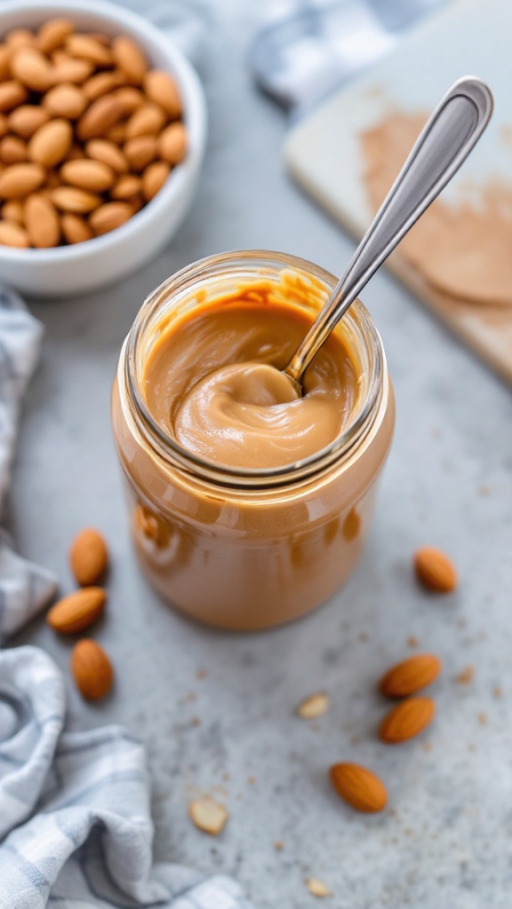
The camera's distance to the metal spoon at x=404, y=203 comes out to 16 inches.
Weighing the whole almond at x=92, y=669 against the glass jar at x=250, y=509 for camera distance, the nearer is the glass jar.
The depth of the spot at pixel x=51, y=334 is 22 inches.
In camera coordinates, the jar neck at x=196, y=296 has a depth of 18 inches.
